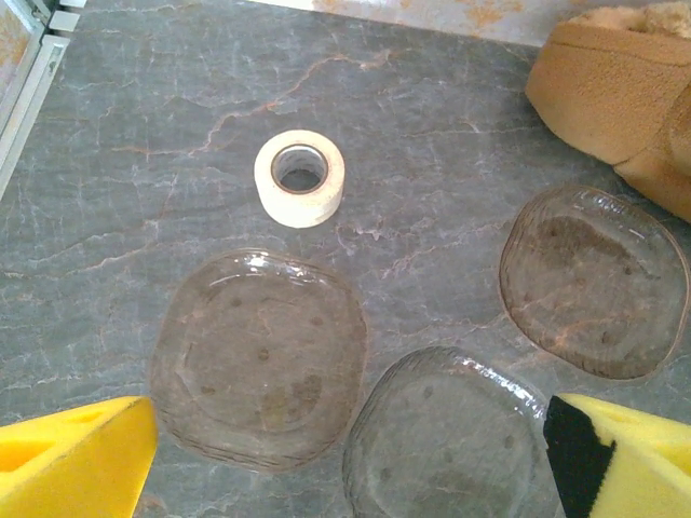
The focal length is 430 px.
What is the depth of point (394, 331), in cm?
31.8
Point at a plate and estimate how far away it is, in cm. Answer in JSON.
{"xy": [257, 360], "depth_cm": 30.6}
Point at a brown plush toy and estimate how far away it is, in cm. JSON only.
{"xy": [608, 86], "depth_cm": 30.4}
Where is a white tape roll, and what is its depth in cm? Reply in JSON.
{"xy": [298, 166], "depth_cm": 34.1}
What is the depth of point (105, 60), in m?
0.37
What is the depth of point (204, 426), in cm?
29.1
